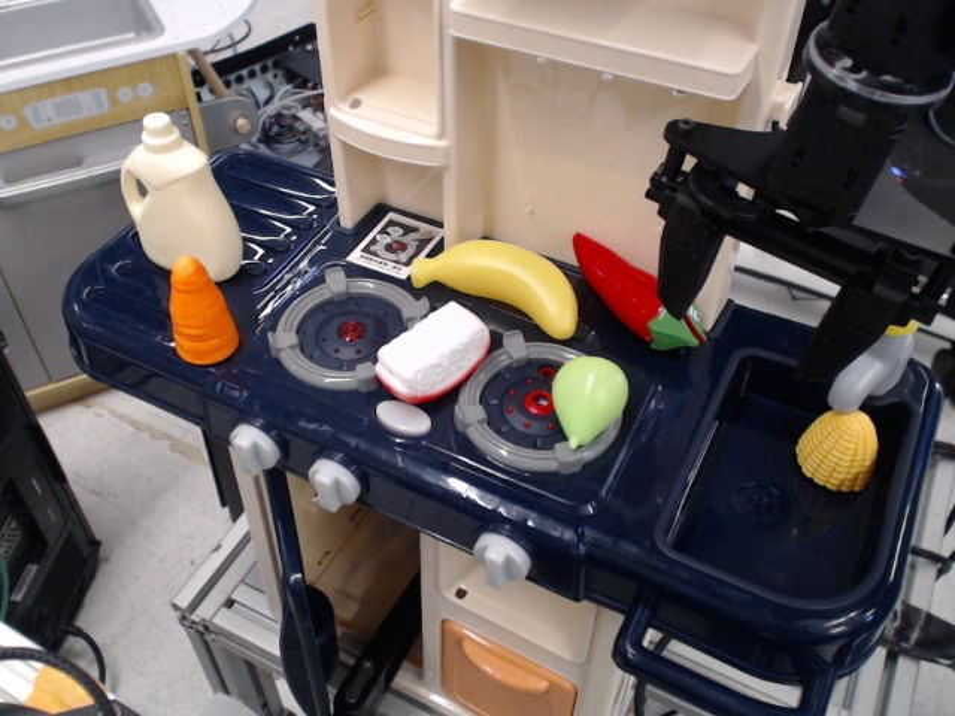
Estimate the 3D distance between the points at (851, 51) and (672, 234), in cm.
8.5
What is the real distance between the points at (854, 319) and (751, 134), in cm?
6.8
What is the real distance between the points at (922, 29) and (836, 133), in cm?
3.9
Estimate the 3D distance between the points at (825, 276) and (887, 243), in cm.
2.7
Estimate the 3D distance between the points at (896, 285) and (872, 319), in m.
0.013
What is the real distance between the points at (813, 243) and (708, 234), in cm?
3.4
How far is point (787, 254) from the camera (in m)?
0.299
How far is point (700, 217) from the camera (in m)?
0.296
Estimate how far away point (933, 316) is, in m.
0.285
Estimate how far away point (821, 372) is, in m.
0.314
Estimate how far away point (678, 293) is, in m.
0.325
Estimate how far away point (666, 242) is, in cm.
31.1
